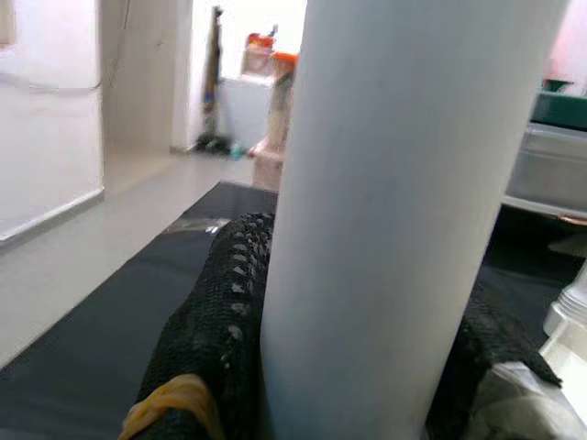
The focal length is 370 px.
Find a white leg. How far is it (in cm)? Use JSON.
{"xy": [404, 184], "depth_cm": 4.9}
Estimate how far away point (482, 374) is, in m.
0.056
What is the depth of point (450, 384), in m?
0.061
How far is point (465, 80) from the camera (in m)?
0.048
